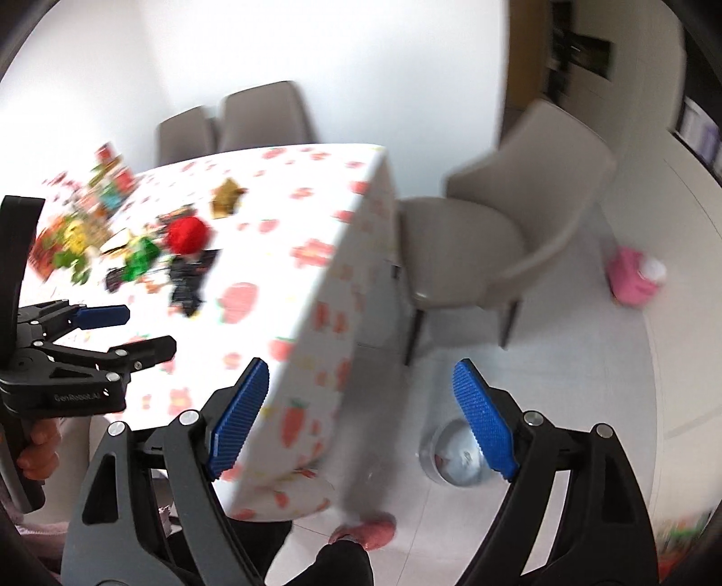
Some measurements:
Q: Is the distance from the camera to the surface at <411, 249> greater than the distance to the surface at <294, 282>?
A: yes
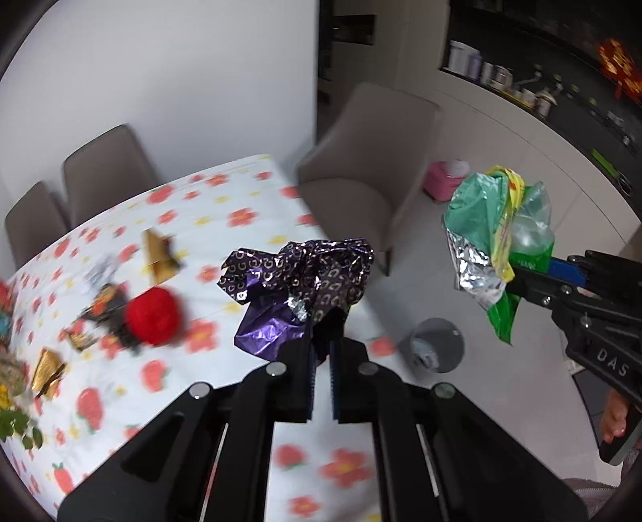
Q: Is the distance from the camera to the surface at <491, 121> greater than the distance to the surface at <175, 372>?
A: yes
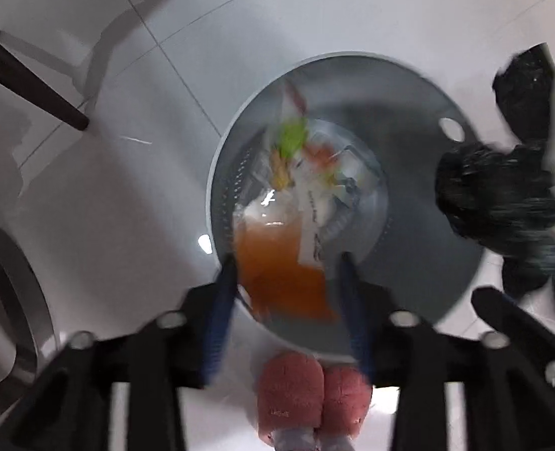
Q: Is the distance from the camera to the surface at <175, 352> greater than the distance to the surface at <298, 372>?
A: no
